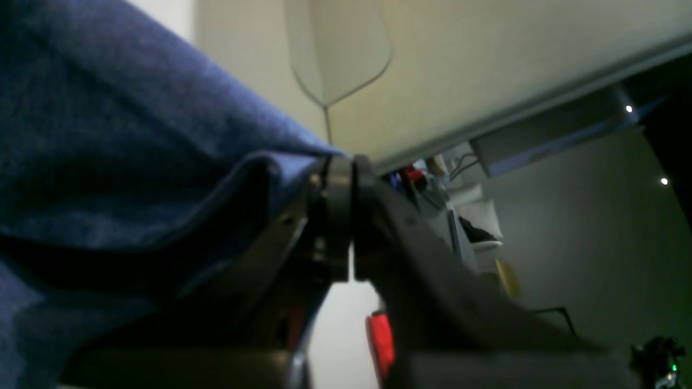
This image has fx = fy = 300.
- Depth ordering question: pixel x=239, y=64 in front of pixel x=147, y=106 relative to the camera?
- nope
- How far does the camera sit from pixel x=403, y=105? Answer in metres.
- 0.315 meters
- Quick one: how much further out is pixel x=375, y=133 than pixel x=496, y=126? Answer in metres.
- 0.063 meters
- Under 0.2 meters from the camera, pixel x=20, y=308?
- yep
